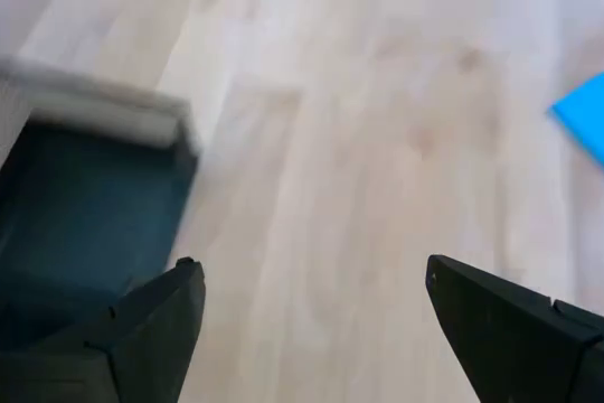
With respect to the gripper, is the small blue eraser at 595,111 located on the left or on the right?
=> right
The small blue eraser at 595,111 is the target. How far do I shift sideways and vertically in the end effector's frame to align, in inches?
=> right 8.2 in / up 1.2 in
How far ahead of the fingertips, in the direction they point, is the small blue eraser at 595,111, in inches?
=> 6.3 in
